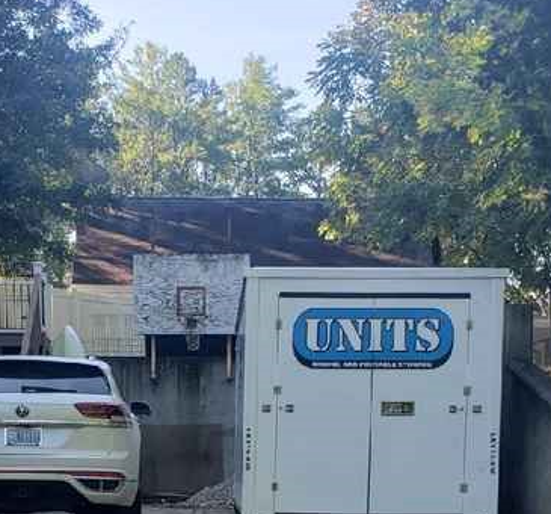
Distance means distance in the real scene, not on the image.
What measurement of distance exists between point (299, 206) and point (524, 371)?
2096cm

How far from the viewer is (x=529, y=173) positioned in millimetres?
11227

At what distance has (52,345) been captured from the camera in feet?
60.7

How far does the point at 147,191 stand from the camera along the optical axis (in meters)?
45.7

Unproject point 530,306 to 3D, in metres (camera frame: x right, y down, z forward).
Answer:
(2.96, 0.58, 11.79)

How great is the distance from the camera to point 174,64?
47.0 m

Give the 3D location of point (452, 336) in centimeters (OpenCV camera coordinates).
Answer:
(159, 72, 908)

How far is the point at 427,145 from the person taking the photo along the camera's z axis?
21.2 meters

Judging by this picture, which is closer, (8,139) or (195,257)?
(8,139)

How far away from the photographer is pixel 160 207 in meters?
30.7

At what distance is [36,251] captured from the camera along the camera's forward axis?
66.2 ft

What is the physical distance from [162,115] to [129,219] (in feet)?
52.9

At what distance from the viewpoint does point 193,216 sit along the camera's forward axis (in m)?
30.8

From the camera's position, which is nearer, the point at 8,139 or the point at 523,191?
the point at 523,191

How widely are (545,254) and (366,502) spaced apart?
9.45 meters

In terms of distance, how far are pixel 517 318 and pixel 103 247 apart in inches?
798

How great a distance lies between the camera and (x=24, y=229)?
19.4 metres

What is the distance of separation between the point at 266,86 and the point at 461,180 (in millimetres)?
28783

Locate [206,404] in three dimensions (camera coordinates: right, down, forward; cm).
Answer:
(-143, 302, 2021)

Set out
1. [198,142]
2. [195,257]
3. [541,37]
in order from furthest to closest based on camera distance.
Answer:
[198,142]
[195,257]
[541,37]

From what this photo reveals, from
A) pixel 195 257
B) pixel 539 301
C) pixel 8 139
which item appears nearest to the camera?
pixel 8 139

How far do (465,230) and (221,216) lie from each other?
1297cm

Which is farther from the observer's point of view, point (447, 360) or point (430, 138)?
point (430, 138)
